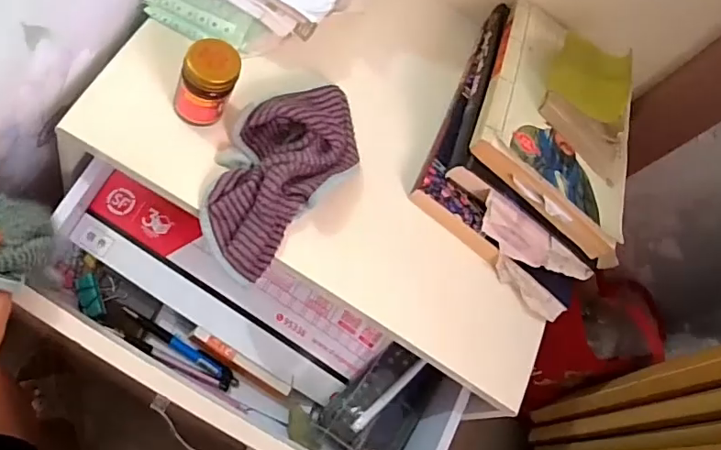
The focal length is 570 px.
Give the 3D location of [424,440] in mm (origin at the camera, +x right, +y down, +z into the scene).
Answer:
(74, 210, 537)

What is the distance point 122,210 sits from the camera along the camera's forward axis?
490 mm

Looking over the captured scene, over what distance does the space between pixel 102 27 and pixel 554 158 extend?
1.377ft

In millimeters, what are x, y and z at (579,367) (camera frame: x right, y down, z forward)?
(335, 194, 770)

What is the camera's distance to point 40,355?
0.72m

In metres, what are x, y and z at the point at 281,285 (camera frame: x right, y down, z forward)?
(-0.074, 0.056, 0.525)

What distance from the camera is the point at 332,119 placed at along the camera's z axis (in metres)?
0.47

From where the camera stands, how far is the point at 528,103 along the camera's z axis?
51.0 cm

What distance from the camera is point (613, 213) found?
50.5 cm

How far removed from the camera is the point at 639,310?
2.753ft

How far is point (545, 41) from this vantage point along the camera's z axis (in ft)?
1.89

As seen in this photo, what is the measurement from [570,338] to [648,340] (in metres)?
0.17

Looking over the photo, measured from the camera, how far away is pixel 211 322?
497 mm

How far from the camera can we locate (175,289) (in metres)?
0.49
